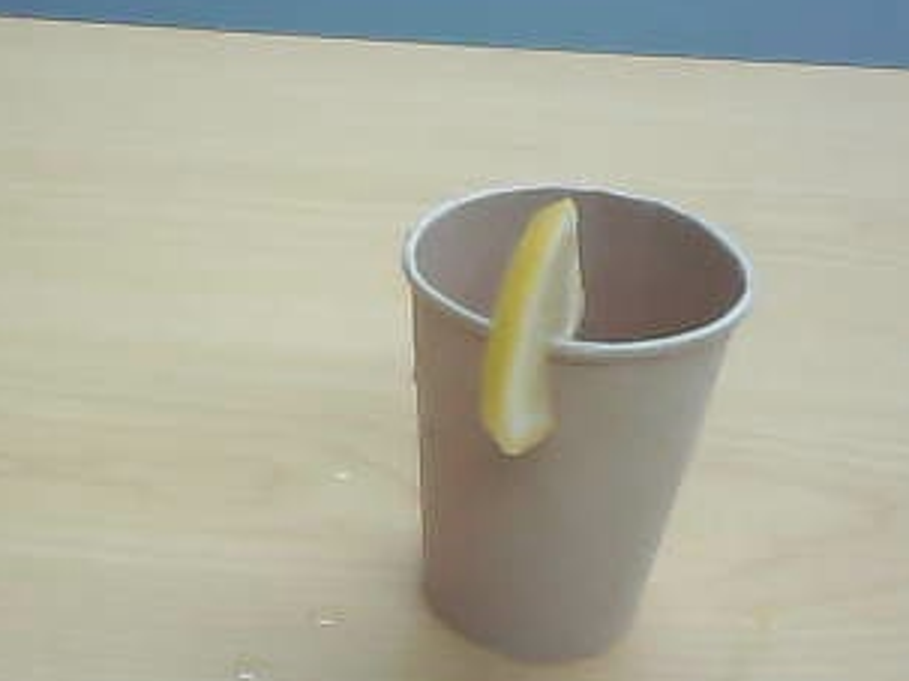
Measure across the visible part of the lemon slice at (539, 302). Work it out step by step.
Physical size ~ 4.8 cm
Opposite edges: (504, 454), (563, 200)
Size in the image = sqrt((563 - 504)**2 + (454 - 200)**2) = 261 px
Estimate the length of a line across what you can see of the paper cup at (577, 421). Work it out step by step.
Physical size ~ 6.0 cm
Opposite edges: (418, 430), (703, 414)
Size in the image = sqrt((703 - 418)**2 + (430 - 414)**2) = 285 px
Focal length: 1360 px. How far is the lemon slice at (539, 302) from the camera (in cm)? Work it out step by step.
Distance = focal length * physical size / size in the image = 1360 * 4.8 / 261 = 25.0 cm
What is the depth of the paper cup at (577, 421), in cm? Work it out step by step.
Distance = focal length * physical size / size in the image = 1360 * 6.0 / 285 = 28.6 cm
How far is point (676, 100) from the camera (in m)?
0.637
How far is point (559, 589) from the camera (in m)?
0.302
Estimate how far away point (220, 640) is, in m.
0.319
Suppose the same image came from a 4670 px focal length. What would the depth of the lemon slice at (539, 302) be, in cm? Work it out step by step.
Distance = focal length * physical size / size in the image = 4670 * 4.8 / 261 = 85.9 cm
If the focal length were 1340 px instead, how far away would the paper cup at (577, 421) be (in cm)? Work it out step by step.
Distance = focal length * physical size / size in the image = 1340 * 6.0 / 285 = 28.2 cm
